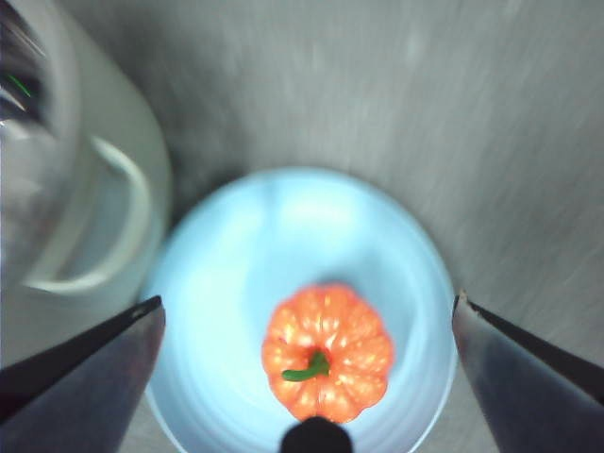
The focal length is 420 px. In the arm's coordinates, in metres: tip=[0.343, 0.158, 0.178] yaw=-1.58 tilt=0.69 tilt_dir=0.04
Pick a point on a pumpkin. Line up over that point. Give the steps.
Pumpkin: pixel (326, 362)
Where the gripper would land: (314, 332)
Gap right in the image ≈ 0.006 m
Gap up in the image ≈ -0.016 m
Image right, in the arm's axes = (cos(yaw), sin(yaw)) = (cos(-1.58), sin(-1.58)) = (-0.009, -1.000)
Image up, in the arm's axes = (-sin(yaw), cos(yaw)) = (1.000, -0.009)
Move = gap right × image right + gap up × image up = 0.006 × (-0.009, -1.000) + (-0.016) × (1.000, -0.009) = (-0.016, -0.006) m
New position = tip + move = (0.343, 0.158) + (-0.016, -0.006) = (0.327, 0.152) m
Distance to move = √((-0.016)² + (-0.006)²) = 0.017 m
Lined up already (within 0.02 m)? 0.017 < 0.02, so yes
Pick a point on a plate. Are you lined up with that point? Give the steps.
Plate: pixel (218, 312)
Where the gripper would land: (314, 332)
Gap right in the image ≈ -0.067 m
Gap up in the image ≈ 0.017 m
Image right, in the arm's axes = (cos(yaw), sin(yaw)) = (cos(-1.58), sin(-1.58)) = (-0.009, -1.000)
Image up, in the arm's axes = (-sin(yaw), cos(yaw)) = (1.000, -0.009)
Move = gap right × image right + gap up × image up = -0.067 × (-0.009, -1.000) + 0.017 × (1.000, -0.009) = (0.018, 0.067) m
New position = tip + move = (0.343, 0.158) + (0.018, 0.067) = (0.361, 0.225) m
Distance to move = √(0.018² + 0.067²) = 0.069 m
Lined up (within 0.02 m)? 0.069 ≥ 0.02, so no
